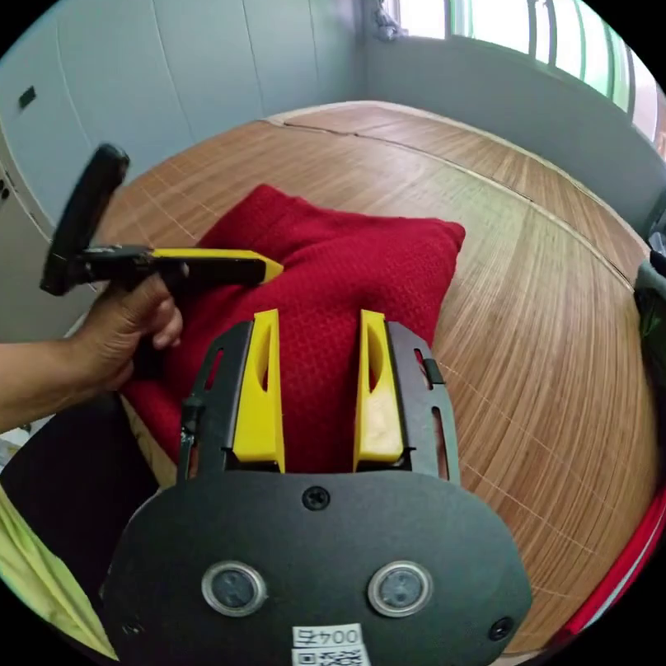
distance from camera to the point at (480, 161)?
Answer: 56.0 centimetres
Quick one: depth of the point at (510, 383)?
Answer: 23.8 centimetres
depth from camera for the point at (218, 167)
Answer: 55.1 centimetres
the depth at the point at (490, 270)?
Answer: 32.3 centimetres
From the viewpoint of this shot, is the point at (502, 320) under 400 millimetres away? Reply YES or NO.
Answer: YES
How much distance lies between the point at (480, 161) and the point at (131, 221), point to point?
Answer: 112.7 centimetres
